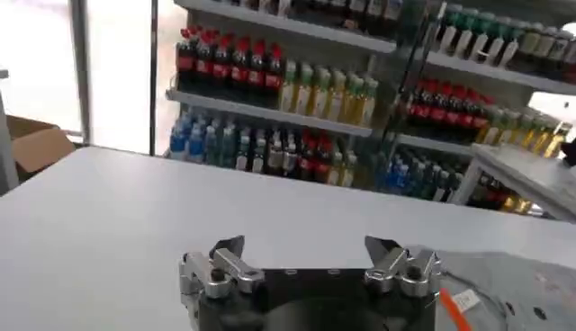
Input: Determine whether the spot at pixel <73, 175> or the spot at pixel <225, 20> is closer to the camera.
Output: the spot at pixel <73, 175>
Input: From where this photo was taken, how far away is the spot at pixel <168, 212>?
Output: about 0.40 metres
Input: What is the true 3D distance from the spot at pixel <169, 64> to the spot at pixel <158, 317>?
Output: about 1.69 metres
